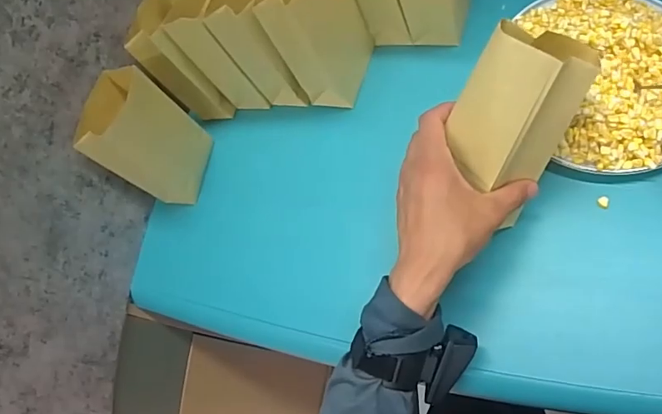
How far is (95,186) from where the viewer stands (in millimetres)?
585

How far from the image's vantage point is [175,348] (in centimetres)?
73.5

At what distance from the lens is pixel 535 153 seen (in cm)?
41.1

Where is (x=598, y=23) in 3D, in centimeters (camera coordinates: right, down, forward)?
(26.2, -19.9, 45.5)

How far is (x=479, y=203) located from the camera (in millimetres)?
395

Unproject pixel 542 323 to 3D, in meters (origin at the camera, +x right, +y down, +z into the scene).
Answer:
(0.190, 0.108, 0.430)

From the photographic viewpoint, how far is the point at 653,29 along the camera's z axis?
17.26 inches

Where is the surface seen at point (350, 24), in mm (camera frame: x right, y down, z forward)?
(11, -203, 557)

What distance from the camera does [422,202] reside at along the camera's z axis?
1.295 ft

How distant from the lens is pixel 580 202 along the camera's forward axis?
0.45 metres

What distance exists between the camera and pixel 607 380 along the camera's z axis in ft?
1.26

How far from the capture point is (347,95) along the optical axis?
0.60 m
